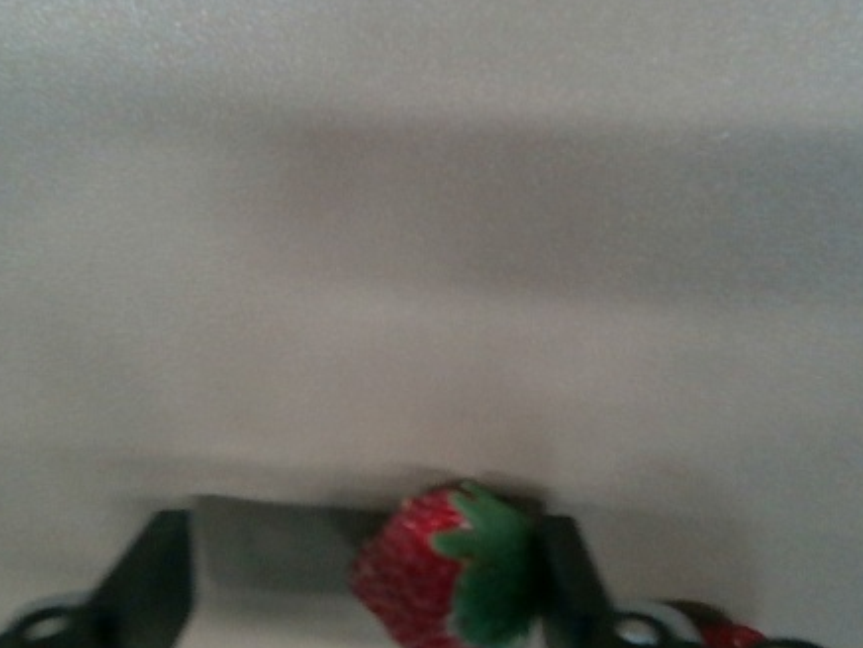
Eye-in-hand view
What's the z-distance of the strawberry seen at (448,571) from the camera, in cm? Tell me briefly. In this image, the depth of the strawberry seen at (448,571) is roughly 13.6 centimeters.
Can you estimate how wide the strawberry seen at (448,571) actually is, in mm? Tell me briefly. The physical width of the strawberry seen at (448,571) comes out to 33 millimeters.
